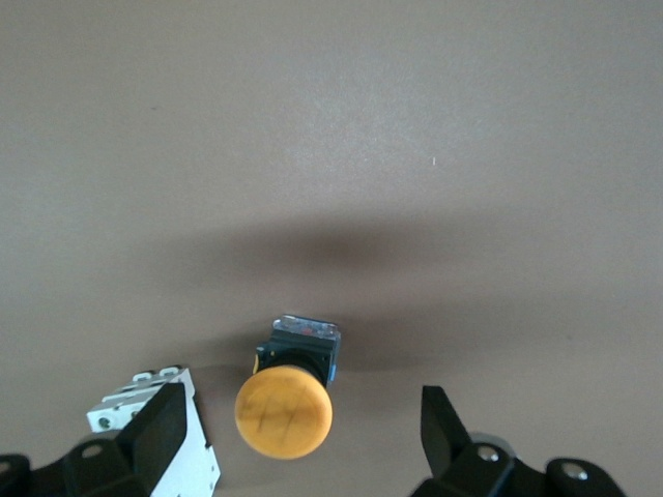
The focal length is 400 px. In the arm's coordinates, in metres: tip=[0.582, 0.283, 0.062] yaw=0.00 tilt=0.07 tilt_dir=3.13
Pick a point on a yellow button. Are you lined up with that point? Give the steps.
Yellow button: pixel (282, 411)
Spot straight below the gripper: (307, 395)
Gap right in the image ≈ -0.009 m
Gap up in the image ≈ -0.001 m
Image right, in the arm's axes = (cos(yaw), sin(yaw)) = (cos(0.00), sin(0.00)) = (1.000, 0.000)
Image up, in the arm's axes = (-sin(yaw), cos(yaw)) = (0.000, 1.000)
Move = gap right * image right + gap up * image up = -0.009 * (1.000, 0.000) + (-0.001) * (0.000, 1.000) = (-0.009, -0.001) m
Goal = tip + move = (0.582, 0.283) + (-0.009, -0.001) = (0.573, 0.282) m
Distance to move = sqrt((-0.009)^2 + (-0.001)^2) = 0.009 m
Lined up (within 0.02 m)? 0.009 < 0.02, so yes
